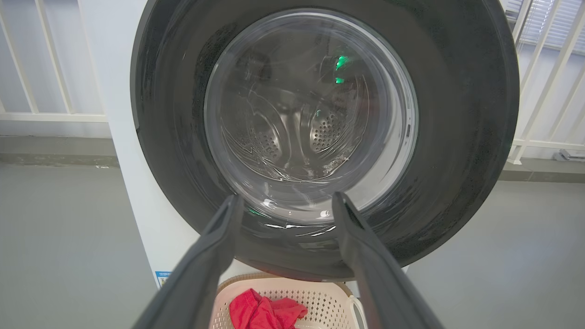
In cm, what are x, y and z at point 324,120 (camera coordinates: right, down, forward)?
(5.3, -7.5, 39.6)

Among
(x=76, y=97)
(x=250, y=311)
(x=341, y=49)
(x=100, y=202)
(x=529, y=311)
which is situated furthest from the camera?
(x=76, y=97)

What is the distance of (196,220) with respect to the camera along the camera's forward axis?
37.5cm

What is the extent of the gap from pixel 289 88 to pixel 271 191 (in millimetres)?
181

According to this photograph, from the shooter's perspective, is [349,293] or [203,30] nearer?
[203,30]

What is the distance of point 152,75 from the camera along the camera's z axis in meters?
0.280

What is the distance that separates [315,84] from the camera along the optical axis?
1.192 ft

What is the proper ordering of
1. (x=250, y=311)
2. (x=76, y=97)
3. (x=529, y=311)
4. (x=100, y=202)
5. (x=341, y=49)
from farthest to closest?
(x=76, y=97) > (x=100, y=202) > (x=529, y=311) > (x=250, y=311) > (x=341, y=49)

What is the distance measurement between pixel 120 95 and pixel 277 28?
0.763 ft

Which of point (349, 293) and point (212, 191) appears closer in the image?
point (212, 191)

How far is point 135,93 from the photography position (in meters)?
0.287

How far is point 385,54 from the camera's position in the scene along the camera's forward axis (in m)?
0.318

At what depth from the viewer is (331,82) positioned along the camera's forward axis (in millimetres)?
363

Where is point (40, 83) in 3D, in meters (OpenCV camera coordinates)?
(-1.193, -0.384, 1.026)

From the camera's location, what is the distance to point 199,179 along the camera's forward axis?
35.8 cm

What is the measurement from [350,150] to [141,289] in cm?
61.5

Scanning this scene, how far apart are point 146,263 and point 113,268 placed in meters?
0.085

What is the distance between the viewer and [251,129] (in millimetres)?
387

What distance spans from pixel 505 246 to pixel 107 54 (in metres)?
1.189

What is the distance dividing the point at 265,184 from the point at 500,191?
1.285m

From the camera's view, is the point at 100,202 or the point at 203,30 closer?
the point at 203,30

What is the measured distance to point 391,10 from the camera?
0.267m

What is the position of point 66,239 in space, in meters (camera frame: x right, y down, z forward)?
(-0.710, 0.235, 0.702)
